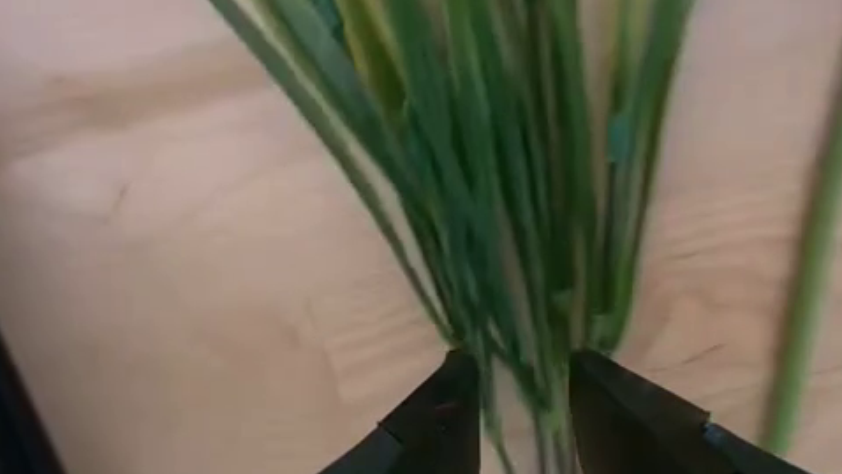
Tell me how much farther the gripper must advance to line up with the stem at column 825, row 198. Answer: It's 2.8 cm.
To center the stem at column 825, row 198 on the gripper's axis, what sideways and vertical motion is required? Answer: Move 6.9 cm right and 3.0 cm up.
